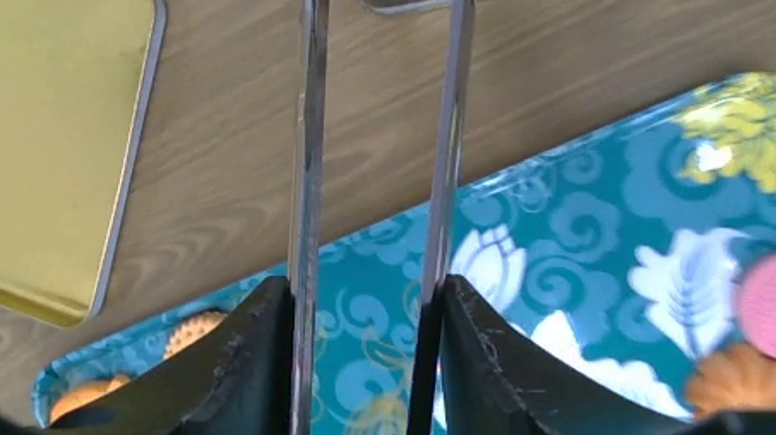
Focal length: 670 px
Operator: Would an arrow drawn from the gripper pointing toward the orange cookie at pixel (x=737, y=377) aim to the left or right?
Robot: Right.
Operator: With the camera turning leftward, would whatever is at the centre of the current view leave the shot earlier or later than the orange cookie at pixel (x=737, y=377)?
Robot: Later.
